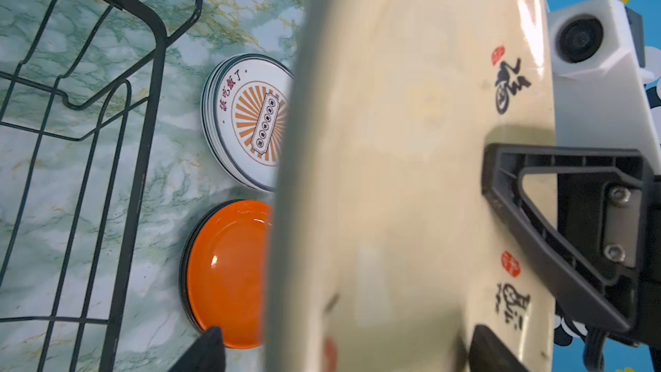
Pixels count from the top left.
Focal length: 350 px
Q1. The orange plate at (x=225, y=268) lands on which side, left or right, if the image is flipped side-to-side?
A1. right

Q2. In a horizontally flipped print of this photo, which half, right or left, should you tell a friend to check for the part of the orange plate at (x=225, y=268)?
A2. right

